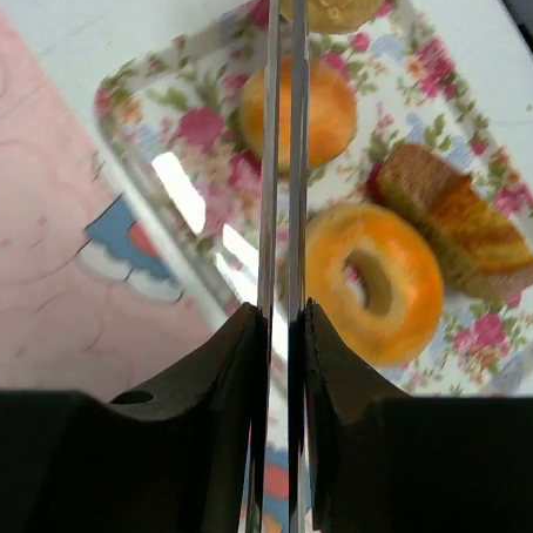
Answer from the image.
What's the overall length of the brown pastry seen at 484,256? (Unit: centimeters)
~10.2 centimeters.
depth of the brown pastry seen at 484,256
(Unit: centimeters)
~23.6 centimeters.
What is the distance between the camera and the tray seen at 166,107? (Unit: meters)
~0.263 meters.
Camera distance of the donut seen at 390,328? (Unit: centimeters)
~25.0 centimeters.
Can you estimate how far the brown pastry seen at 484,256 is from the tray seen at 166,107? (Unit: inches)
~7.6 inches.
